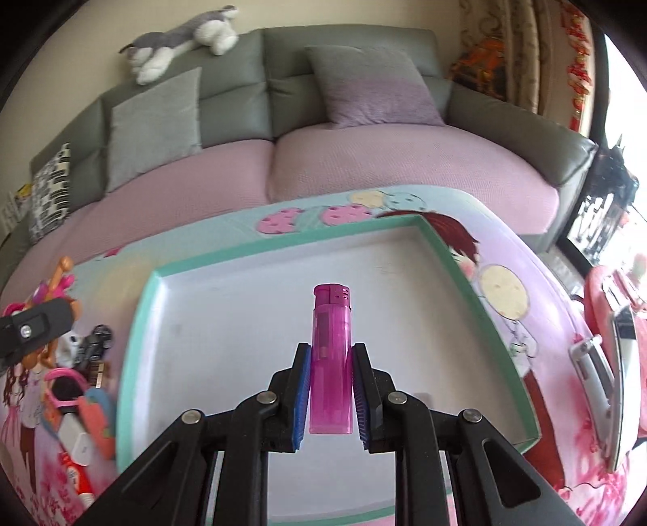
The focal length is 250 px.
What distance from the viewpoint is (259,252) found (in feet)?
0.78

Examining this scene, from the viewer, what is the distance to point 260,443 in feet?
0.19

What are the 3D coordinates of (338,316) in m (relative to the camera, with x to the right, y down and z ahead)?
(0.005, 0.015, 0.125)

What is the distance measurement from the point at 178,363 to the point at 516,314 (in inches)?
12.04

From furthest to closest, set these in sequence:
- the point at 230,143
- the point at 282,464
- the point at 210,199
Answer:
1. the point at 230,143
2. the point at 210,199
3. the point at 282,464

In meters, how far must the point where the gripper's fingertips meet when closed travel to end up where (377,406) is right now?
0.06

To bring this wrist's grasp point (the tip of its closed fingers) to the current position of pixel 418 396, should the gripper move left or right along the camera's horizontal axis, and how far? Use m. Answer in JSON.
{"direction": "right", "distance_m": 0.062}

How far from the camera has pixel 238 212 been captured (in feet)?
1.12

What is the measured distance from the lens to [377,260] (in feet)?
0.79

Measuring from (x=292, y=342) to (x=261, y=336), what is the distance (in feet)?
0.09

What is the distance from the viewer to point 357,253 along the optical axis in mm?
248

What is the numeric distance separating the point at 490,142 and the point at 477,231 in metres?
0.59

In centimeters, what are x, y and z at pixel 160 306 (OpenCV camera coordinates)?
(-17.6, 2.1, 22.0)

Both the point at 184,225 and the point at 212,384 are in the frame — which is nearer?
the point at 212,384

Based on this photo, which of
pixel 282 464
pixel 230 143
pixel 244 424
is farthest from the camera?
pixel 230 143

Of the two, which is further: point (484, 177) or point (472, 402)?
point (484, 177)

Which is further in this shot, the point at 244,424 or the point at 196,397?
the point at 196,397

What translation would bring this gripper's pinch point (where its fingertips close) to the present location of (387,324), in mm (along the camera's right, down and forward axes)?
(47, -5, 65)

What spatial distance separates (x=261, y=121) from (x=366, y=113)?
0.38 meters

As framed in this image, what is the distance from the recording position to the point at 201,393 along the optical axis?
16.6 centimetres

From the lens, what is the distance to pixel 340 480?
12.3 centimetres

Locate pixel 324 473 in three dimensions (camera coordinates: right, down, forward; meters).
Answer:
(-0.002, 0.120, 0.127)

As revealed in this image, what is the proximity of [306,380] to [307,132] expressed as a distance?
73.1cm

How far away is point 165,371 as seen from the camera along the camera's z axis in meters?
0.18

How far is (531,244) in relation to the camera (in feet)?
1.78

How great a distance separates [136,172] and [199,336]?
0.76m

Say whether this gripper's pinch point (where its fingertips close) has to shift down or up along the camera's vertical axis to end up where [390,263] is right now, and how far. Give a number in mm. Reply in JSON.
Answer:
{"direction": "up", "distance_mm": 58}
